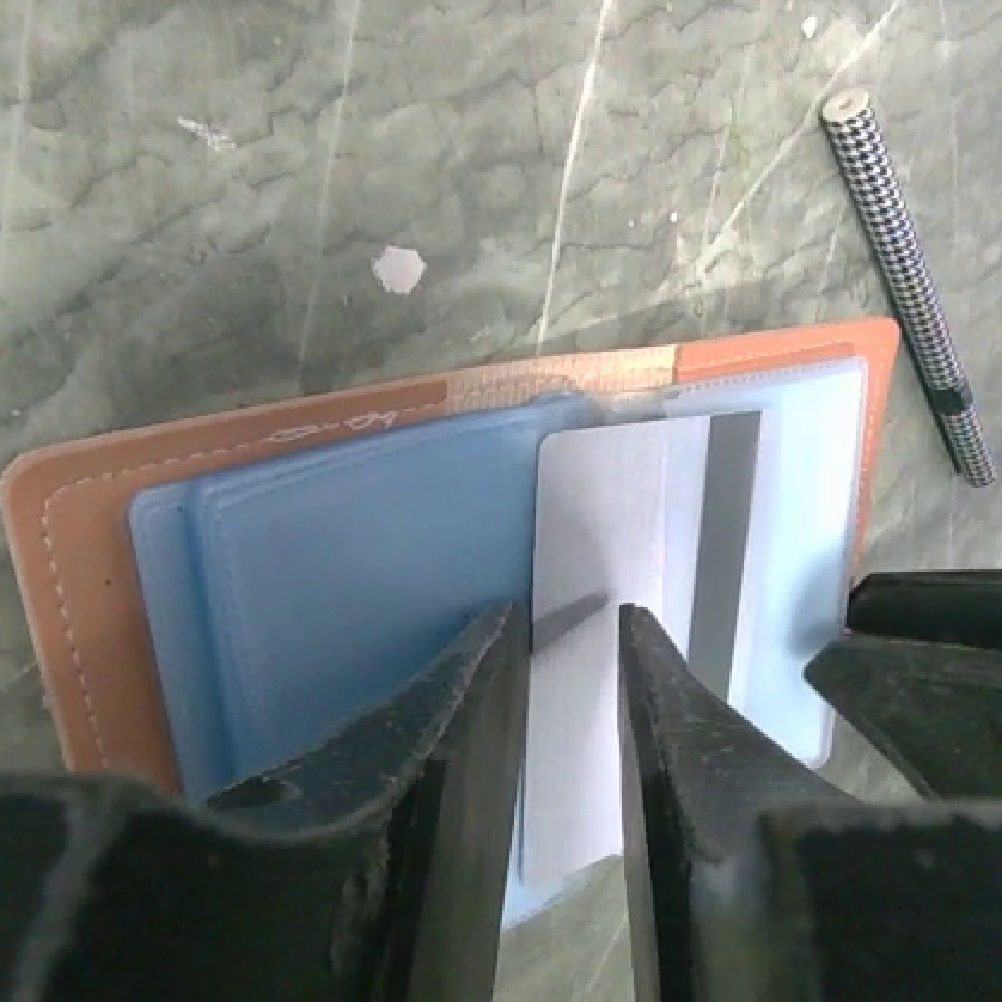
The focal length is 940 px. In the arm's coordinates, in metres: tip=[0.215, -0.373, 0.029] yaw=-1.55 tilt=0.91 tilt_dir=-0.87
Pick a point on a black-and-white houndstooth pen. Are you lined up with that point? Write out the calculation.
Black-and-white houndstooth pen: pixel (852, 127)
Going straight down, the gripper lands at: (566, 611)
Gap right in the picture ≈ 0.074 m
Gap up in the picture ≈ 0.076 m
Picture right, in the arm's axes = (cos(yaw), sin(yaw)) = (cos(-1.55), sin(-1.55)) = (0.021, -1.000)
Picture up, in the arm's axes = (-sin(yaw), cos(yaw)) = (1.000, 0.021)
Move = gap right · picture right + gap up · picture up = 0.074 · (0.021, -1.000) + 0.076 · (1.000, 0.021) = (0.078, -0.072) m
Goal = tip + move = (0.215, -0.373) + (0.078, -0.072) = (0.293, -0.445) m
Distance to move = √(0.078² + (-0.072)²) = 0.106 m
Lined up (within 0.02 m)? 0.106 ≥ 0.02, so no
